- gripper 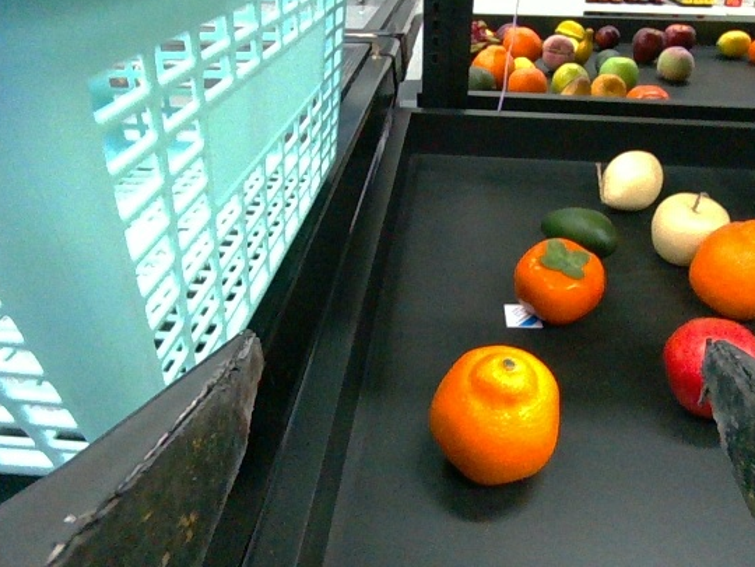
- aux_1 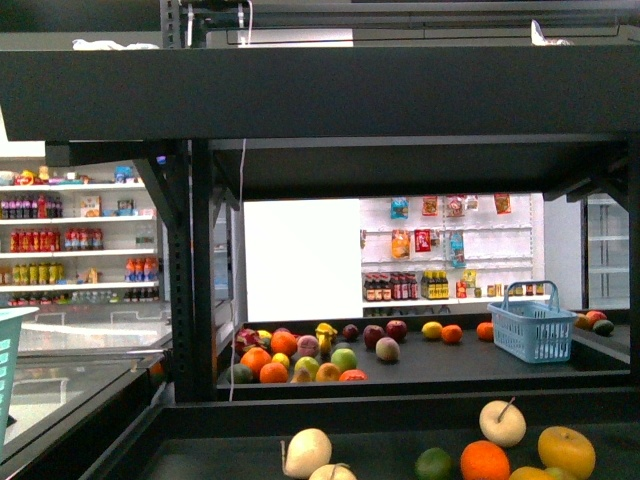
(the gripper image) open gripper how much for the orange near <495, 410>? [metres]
0.095 metres
